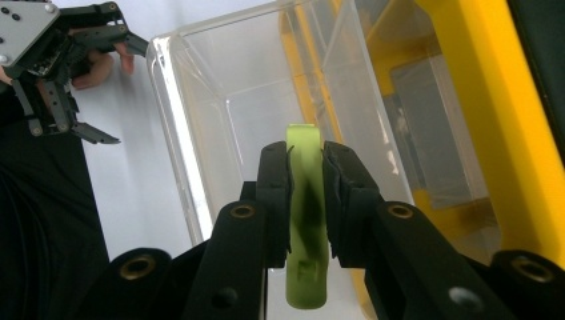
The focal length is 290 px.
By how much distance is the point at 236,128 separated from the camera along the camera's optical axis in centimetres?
39.8

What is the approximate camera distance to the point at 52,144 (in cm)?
43.5

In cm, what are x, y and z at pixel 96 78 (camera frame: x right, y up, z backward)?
(-22.0, 9.7, -34.1)

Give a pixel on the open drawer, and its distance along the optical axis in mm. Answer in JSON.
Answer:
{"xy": [267, 106], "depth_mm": 399}

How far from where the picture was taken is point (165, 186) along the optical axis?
39.2cm

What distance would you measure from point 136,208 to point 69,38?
21.5 centimetres

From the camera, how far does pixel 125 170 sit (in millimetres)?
390

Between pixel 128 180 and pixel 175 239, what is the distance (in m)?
0.101

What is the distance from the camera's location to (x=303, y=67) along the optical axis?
37.8 centimetres

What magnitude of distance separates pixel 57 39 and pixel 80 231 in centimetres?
28.7

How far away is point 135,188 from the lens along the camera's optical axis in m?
0.390

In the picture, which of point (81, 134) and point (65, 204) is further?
point (65, 204)

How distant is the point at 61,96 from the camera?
0.276 m

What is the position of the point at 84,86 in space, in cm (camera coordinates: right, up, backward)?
(-23.4, 8.7, -34.0)

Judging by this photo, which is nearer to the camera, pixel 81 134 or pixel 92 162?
pixel 81 134

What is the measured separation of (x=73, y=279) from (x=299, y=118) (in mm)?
399

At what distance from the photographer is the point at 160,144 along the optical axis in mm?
394

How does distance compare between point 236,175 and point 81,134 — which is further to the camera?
point 236,175
